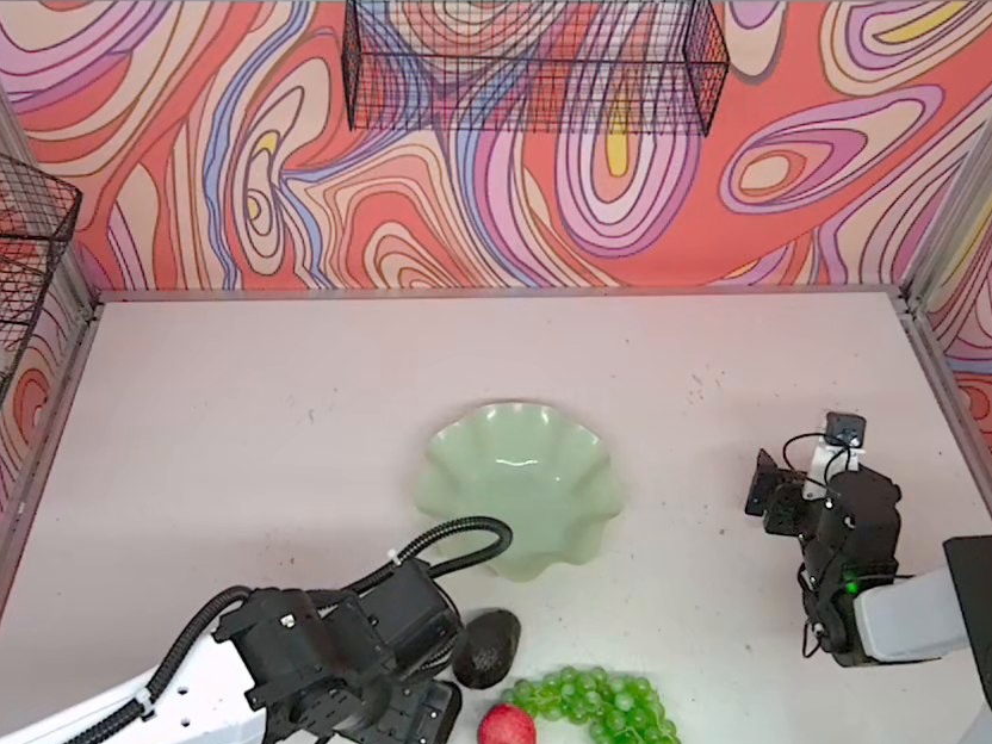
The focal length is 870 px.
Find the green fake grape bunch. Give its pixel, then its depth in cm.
(627, 723), 82.0 cm
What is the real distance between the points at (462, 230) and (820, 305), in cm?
53.5
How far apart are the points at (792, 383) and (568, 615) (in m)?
0.457
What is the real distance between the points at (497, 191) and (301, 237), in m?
0.279
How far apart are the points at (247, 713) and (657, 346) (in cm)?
83.2
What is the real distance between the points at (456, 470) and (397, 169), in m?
0.396
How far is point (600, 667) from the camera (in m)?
0.880
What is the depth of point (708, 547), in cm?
99.1
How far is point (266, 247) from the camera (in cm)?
121.3
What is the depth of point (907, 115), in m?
1.076
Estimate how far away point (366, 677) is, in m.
0.587
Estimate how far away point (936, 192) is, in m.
1.173
